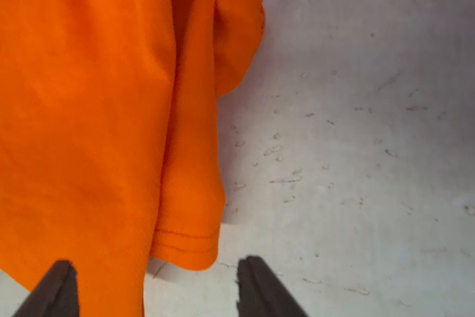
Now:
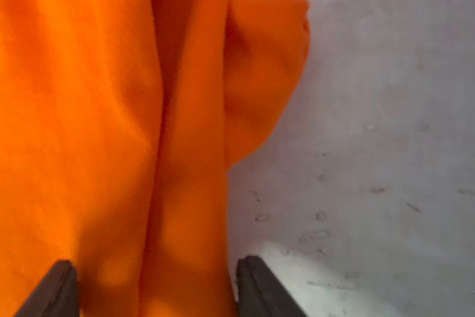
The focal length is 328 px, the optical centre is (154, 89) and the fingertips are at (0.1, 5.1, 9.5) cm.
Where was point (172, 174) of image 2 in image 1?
[183, 104]
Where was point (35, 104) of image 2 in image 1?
[85, 68]
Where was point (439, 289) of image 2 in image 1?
[347, 170]
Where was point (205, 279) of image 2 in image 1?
[204, 175]
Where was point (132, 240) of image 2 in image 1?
[159, 145]
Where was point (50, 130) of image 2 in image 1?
[96, 85]
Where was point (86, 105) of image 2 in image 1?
[128, 61]
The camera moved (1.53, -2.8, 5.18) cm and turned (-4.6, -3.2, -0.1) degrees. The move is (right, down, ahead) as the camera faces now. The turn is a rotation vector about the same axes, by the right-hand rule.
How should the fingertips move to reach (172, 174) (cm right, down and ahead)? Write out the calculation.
Same point in image 1: (183, 104)
Lens distortion: small
With the camera's turn undone = (183, 104) rotated by (4.6, 3.2, 0.1) degrees = (202, 78)
Disparity in y = 78 - 174 = -96 px
Pixels from centre = 78 - 89 = -11 px
Depth = (focal length * move down - pixels from centre * move ahead) / disparity = (328 * (-2.8) - (-11) * 5.18) / (-96) = (-918.4 - (-56.98)) / (-96) = -861.42 / (-96) = 9.0 cm
Right of the camera = (x - centre x) * depth / focal length = (172 - 154) * 9.0 / 328 = 0.5 cm
Down from the camera = (y - centre y) * depth / focal length = (174 - 89) * 9.0 / 328 = 2.3 cm
From the fingertips = (right, down, depth) - fingertips = (0.5, 2.3, 9.0) - (0.1, 5.1, 9.5) = (0.4, -2.8, -0.5) cm
Between the fingers? no
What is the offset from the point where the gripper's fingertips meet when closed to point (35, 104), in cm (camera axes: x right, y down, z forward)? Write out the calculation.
Same point in image 1: (85, 68)
Lens distortion: small
With the camera's turn undone = (85, 68) rotated by (4.6, 3.2, 0.1) degrees = (104, 42)
Disparity in x = 104 - 35 = 69 px
Pixels from centre = 104 - 154 = -50 px
Depth = (focal length * move right - pixels from centre * move ahead) / disparity = (328 * 1.53 - (-50) * 5.18) / 69 = (501.84 - (-259)) / 69 = 760.84 / 69 = 11.0 cm
Right of the camera = (x - centre x) * depth / focal length = (35 - 154) * 11.0 / 328 = -4.0 cm
Down from the camera = (y - centre y) * depth / focal length = (104 - 89) * 11.0 / 328 = 0.5 cm
From the fingertips = (right, down, depth) - fingertips = (-4.0, 0.5, 11.0) - (0.1, 5.1, 9.5) = (-4.1, -4.6, 1.5) cm
Between the fingers? no
